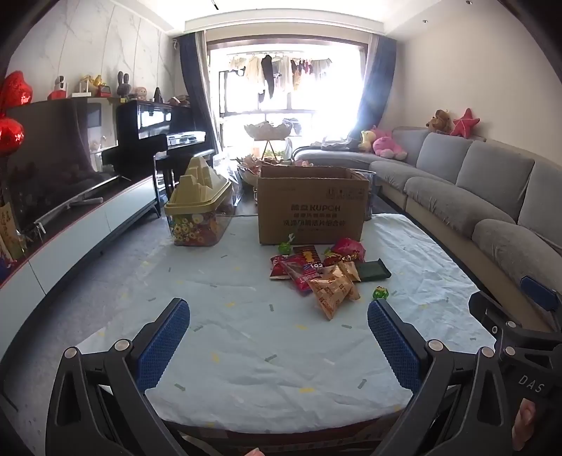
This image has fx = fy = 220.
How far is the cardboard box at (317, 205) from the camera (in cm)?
46.4
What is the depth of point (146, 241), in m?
1.37
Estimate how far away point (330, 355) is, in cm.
23.5
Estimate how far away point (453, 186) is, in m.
1.11
